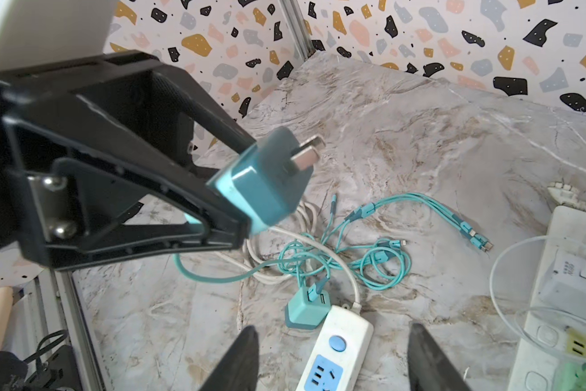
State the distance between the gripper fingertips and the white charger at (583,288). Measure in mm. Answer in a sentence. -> Measured from the fingertips, the white charger at (583,288) is 269 millimetres away.
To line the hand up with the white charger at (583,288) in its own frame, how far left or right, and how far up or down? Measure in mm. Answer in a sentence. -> In the end effector's frame, pointing the fingers straight at the white charger at (583,288) calls for a shift of 210 millimetres to the right and 111 millimetres down.
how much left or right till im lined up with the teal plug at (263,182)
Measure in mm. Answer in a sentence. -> The left-right offset of the teal plug at (263,182) with respect to the end effector is 26 millimetres to the left.
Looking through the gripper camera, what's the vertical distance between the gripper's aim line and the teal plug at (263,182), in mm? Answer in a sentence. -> On the wrist cam picture, the teal plug at (263,182) is away from where the fingers aim, vertically, by 34 millimetres up.
